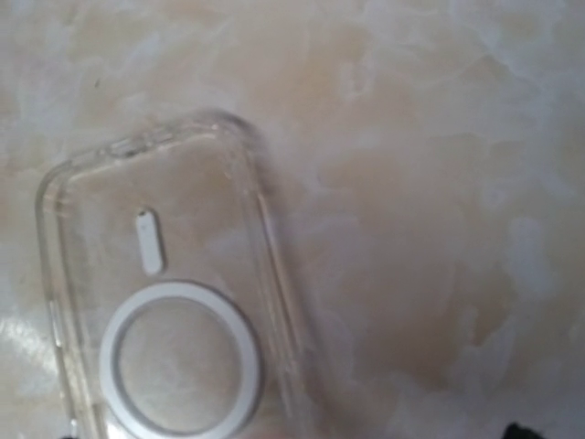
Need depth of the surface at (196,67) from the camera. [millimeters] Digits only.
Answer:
160
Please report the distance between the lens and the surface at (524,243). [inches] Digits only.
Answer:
5.2
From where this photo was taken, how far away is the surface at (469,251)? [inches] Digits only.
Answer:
5.3
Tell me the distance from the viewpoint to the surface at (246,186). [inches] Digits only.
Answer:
5.9
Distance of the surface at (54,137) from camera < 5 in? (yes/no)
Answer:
no
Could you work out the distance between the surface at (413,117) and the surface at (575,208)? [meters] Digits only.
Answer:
0.058
